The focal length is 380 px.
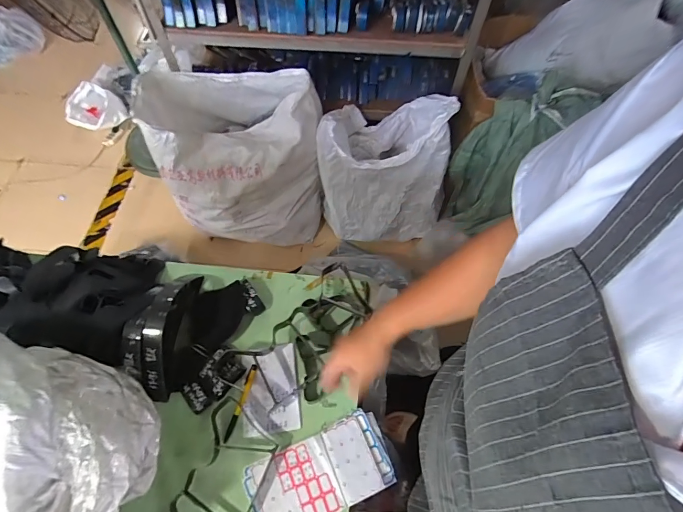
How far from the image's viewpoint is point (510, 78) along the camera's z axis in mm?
1516

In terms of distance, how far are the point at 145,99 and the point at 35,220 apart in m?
0.941

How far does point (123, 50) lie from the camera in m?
1.403

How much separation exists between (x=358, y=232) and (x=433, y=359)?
2.174ft

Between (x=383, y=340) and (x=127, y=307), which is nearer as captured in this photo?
(x=383, y=340)

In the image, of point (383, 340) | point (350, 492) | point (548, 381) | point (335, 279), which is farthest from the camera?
point (335, 279)

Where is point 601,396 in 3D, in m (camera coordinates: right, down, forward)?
(0.126, 0.068, 0.183)

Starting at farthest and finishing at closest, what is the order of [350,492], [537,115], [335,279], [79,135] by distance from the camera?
[79,135]
[537,115]
[335,279]
[350,492]

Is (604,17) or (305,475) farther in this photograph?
(604,17)

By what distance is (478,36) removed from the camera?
1520 mm

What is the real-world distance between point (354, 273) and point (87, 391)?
0.871 m

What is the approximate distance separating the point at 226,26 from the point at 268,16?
16.2cm

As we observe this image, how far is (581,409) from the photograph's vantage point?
188 mm

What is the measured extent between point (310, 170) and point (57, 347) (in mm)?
1048

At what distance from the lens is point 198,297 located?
0.758 metres

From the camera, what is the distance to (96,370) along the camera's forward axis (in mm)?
557

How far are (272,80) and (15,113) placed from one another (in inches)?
59.92

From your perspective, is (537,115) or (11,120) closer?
(537,115)

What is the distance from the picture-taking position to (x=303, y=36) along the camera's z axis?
121.6 centimetres

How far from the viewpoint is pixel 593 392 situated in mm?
187

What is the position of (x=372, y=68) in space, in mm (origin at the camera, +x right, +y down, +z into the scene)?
(121, -740, 1487)

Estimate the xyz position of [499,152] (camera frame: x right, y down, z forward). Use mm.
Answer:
(580, -381, 1384)

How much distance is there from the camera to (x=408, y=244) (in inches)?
66.94
